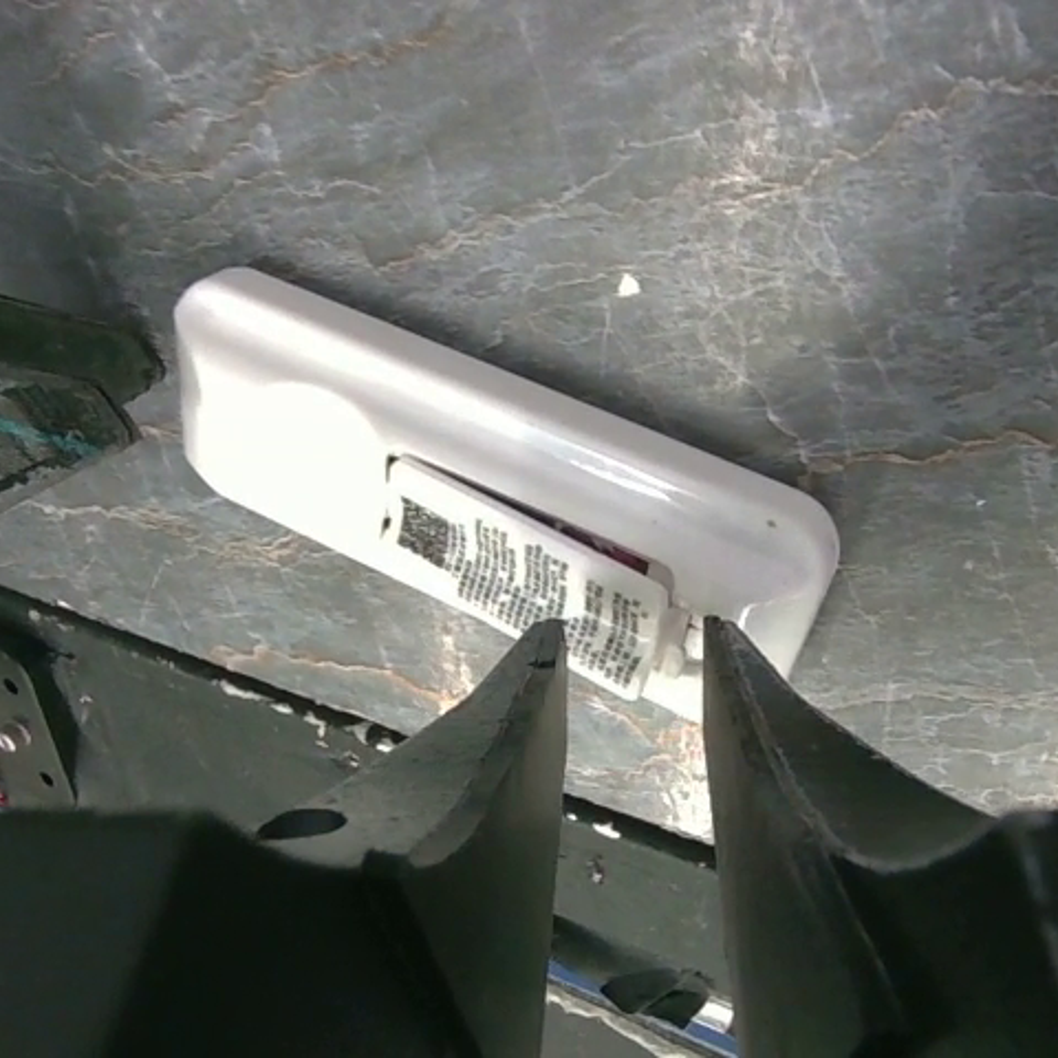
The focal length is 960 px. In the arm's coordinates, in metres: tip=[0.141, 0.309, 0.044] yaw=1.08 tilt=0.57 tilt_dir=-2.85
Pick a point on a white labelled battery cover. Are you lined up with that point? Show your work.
White labelled battery cover: pixel (488, 560)
Spot straight below the gripper: (647, 624)
Offset right in the image ≈ -0.031 m
Offset up in the image ≈ 0.004 m
Image right, in the arm's axes = (cos(yaw), sin(yaw)) = (cos(1.08), sin(1.08)) = (0.471, 0.882)
Image up, in the arm's axes = (-sin(yaw), cos(yaw)) = (-0.882, 0.471)
Move = offset right * image right + offset up * image up = -0.031 * (0.471, 0.882) + 0.004 * (-0.882, 0.471) = (-0.018, -0.025) m
Target = tip + move = (0.141, 0.309) + (-0.018, -0.025) = (0.123, 0.284) m
Length of the move = sqrt((-0.018)^2 + (-0.025)^2) = 0.031 m
Lined up (within 0.02 m)? 0.031 >= 0.02, so no
